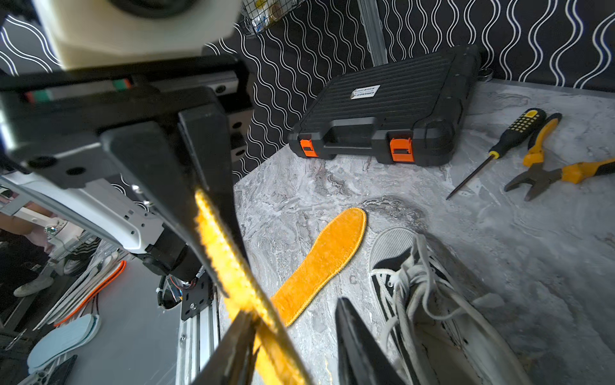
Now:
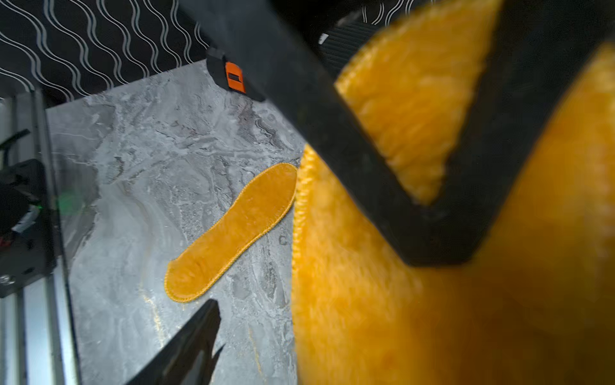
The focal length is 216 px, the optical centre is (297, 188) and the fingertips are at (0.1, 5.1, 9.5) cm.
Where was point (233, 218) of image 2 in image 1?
[311, 262]
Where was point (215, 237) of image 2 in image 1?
[298, 278]
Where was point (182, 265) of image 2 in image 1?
[277, 300]
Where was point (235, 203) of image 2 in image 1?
[312, 248]
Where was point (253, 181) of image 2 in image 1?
[326, 228]
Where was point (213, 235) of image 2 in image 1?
[297, 276]
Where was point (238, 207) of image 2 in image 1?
[314, 251]
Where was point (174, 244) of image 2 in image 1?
[272, 284]
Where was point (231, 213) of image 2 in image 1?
[309, 258]
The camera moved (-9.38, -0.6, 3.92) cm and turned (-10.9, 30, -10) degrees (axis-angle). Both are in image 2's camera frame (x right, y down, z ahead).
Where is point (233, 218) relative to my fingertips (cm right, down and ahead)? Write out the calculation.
In image 1: (311, 262)
Lens distortion: small
With the camera's turn undone = (311, 262) rotated by (10.9, -30, 10) degrees = (182, 215)
Shift in x = 182 − 233 = -51 px
Pixels from centre = 182 − 297 = -115 px
Depth = (focal length × move right − pixels from centre × move ahead) / shift = (216 × (-9.38) − (-115) × 3.92) / (-51) = (-2026.08 − (-450.8)) / (-51) = -1575.28 / (-51) = 30.9 cm
Right of the camera ≈ -9.2 cm
Down from the camera ≈ 4.1 cm
Offset = (right, down, depth) − fingertips = (-9.2, 4.1, 30.9) − (0.1, 5.1, 9.5) = (-9.3, -1.0, 21.4) cm
Between the fingers? no
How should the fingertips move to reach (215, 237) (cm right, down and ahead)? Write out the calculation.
In image 1: (298, 278)
Lens distortion: small
With the camera's turn undone = (298, 278) rotated by (10.9, -30, 10) degrees = (163, 231)
Shift in x = 163 − 215 = -52 px
Pixels from centre = 163 − 297 = -134 px
Depth = (focal length × move right − pixels from centre × move ahead) / shift = (216 × (-9.38) − (-134) × 3.92) / (-52) = (-2026.08 − (-525.28)) / (-52) = -1500.8 / (-52) = 28.9 cm
Right of the camera ≈ -11.0 cm
Down from the camera ≈ 6.1 cm
Offset = (right, down, depth) − fingertips = (-11.0, 6.1, 28.9) − (0.1, 5.1, 9.5) = (-11.1, 1.0, 19.4) cm
Between the fingers? no
